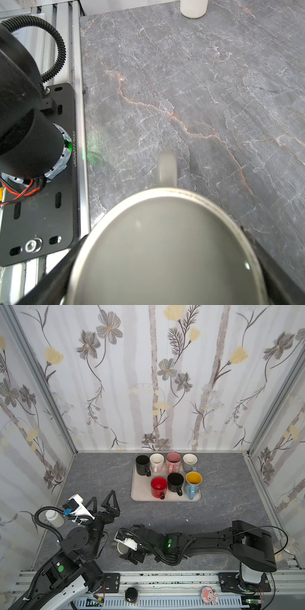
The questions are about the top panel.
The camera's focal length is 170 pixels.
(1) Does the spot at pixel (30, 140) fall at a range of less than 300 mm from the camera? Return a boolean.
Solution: True
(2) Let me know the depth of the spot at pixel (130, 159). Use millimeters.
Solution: 212 mm.
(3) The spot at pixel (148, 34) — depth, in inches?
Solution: 11.9 in.
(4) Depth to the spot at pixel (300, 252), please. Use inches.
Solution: 6.3 in.
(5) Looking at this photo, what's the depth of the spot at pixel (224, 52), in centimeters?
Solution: 27.2 cm.
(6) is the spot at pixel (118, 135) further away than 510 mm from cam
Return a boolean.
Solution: False
